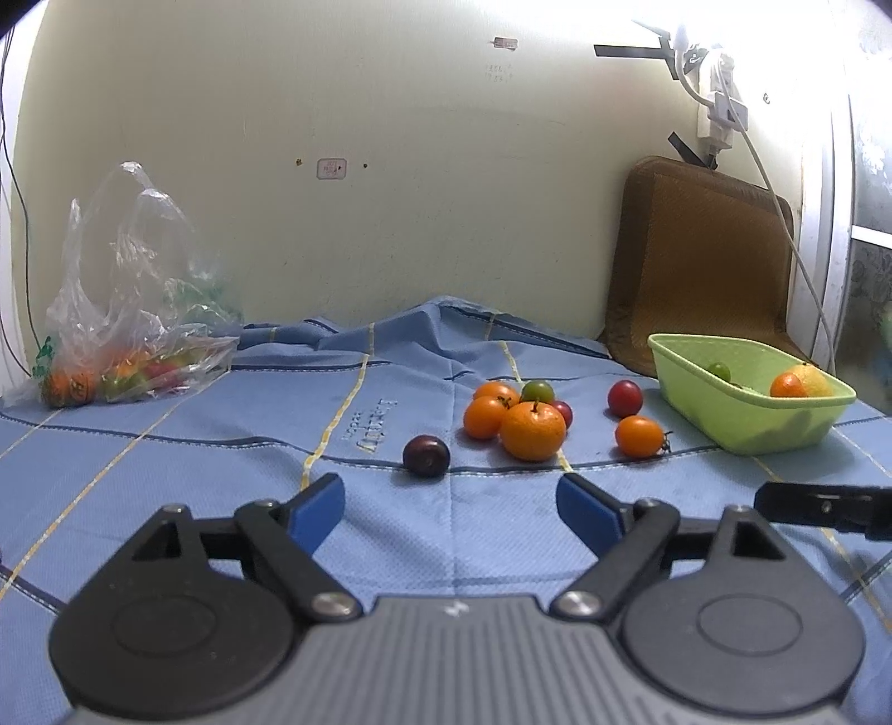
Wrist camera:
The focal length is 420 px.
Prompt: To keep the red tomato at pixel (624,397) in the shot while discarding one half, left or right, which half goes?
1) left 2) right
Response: 1) left

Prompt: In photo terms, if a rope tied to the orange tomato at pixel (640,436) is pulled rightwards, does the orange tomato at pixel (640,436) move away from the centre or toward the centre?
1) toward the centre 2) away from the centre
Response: 2) away from the centre

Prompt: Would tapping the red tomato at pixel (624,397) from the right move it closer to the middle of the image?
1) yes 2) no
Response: 1) yes

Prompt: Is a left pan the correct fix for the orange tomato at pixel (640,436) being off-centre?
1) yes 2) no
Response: 2) no

